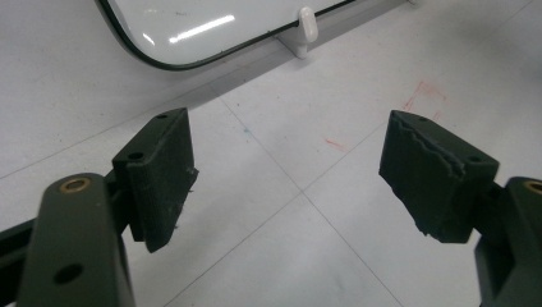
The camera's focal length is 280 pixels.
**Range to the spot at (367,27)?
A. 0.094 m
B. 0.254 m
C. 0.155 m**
B

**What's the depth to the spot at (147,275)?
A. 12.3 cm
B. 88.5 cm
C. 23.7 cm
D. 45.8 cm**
A

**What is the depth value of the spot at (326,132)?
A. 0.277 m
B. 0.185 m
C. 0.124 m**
B

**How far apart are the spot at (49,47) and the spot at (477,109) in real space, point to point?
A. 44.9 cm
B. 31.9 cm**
B

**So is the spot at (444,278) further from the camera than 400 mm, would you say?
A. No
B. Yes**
A

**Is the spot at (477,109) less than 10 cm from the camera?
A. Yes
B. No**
B

